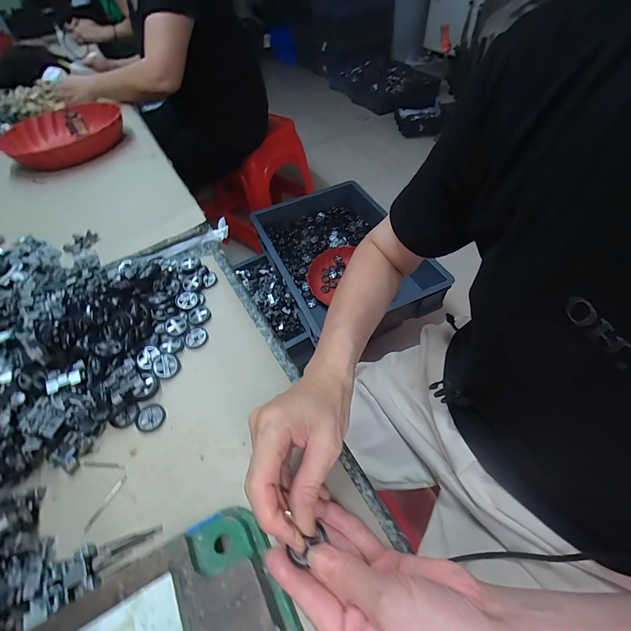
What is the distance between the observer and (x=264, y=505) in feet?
0.64

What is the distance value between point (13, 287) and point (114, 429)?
24.3cm

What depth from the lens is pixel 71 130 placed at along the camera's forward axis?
0.74m

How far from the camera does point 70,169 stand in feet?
2.18

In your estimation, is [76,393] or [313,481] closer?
[313,481]

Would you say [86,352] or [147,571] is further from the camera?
[86,352]

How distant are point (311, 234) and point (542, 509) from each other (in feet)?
3.24

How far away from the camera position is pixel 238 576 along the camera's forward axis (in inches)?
8.25

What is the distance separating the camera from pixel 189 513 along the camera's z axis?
272 millimetres

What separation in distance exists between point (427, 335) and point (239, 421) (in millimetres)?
300

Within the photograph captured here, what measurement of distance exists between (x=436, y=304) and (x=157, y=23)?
3.181ft

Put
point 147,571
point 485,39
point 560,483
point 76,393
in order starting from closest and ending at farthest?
point 147,571, point 560,483, point 76,393, point 485,39

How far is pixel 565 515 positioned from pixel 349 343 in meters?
0.25

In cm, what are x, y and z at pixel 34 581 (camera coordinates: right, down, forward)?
(-20.6, 19.5, 24.2)

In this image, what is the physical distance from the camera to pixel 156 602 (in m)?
0.20

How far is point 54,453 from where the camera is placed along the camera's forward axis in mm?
301

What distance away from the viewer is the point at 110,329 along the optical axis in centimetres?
36.8

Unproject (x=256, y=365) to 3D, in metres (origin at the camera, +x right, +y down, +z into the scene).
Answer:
(-0.064, 0.054, 0.357)

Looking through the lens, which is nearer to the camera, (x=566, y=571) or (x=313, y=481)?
(x=313, y=481)

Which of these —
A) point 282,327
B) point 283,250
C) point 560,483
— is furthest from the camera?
point 283,250

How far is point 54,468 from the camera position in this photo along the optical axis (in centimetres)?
30.3

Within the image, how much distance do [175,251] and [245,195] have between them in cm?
104.6

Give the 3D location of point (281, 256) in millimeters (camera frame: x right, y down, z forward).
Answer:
(-112, -199, 1094)
